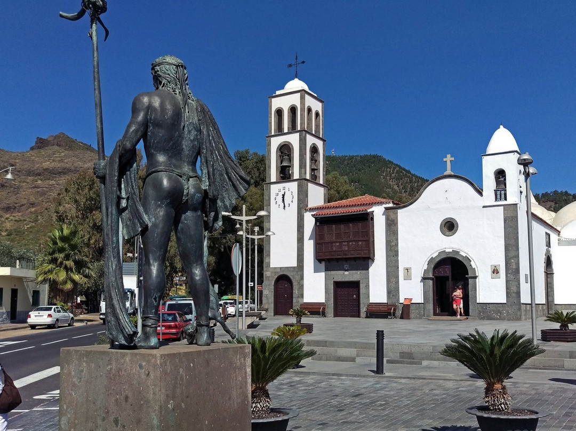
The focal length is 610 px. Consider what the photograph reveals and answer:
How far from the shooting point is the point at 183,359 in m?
4.38

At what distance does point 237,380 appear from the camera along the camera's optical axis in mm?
4949

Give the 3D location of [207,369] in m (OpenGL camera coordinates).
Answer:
(-0.61, -1.16, -4.61)

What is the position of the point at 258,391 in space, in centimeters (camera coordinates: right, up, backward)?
(-32, -189, -659)

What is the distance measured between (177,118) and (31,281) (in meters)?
38.1

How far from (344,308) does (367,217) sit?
5.58m

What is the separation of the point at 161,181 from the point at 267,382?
2.89 meters

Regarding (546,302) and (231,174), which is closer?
(231,174)

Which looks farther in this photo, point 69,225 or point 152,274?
point 69,225

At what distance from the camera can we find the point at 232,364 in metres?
4.92

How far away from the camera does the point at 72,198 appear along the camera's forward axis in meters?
48.2

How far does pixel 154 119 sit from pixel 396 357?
12014 mm

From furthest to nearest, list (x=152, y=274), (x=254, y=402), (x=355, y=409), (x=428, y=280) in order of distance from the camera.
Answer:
(x=428, y=280) → (x=355, y=409) → (x=254, y=402) → (x=152, y=274)

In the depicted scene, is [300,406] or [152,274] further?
[300,406]

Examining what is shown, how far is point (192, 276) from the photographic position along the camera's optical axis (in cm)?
521

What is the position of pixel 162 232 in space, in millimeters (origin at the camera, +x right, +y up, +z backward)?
(-1006, -139, -4922)

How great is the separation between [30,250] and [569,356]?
52599 millimetres

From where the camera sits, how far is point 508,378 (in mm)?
11672

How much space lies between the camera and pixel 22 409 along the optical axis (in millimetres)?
9609

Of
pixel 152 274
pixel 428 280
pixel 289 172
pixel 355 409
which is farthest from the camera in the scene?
pixel 289 172

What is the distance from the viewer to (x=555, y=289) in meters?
35.8

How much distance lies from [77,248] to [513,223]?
2533 centimetres

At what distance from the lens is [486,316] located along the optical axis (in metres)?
31.3
